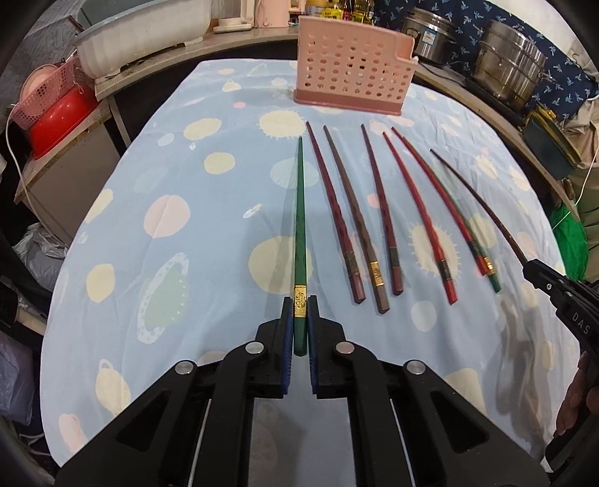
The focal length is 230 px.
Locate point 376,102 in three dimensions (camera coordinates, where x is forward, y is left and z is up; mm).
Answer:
(309, -123, 228)

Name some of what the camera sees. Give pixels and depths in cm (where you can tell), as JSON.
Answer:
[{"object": "pink perforated utensil holder", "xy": [354, 80], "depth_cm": 27.8}, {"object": "green chopstick", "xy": [300, 224], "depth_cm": 17.2}, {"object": "light blue spotted cloth", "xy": [168, 262], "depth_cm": 16.2}, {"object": "white basin", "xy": [142, 38]}]

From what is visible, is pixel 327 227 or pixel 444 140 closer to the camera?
pixel 327 227

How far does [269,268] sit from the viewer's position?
0.556 feet

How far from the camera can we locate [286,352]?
74 millimetres

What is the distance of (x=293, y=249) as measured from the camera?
180 mm

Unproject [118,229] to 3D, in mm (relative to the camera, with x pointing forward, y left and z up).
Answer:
(170, 173, 14)

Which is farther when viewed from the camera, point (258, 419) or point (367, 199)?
point (367, 199)

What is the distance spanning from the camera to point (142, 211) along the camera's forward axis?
0.18 meters

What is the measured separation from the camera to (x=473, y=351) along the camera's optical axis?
141mm

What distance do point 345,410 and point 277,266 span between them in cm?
11.5

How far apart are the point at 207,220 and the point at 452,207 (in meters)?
0.26

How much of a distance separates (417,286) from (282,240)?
0.387 ft

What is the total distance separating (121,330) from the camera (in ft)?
0.41

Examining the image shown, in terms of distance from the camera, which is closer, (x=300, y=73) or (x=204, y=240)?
(x=204, y=240)

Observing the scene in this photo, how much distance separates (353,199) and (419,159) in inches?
5.34

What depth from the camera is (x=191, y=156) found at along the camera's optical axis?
0.23 m

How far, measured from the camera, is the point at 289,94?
1.073 feet
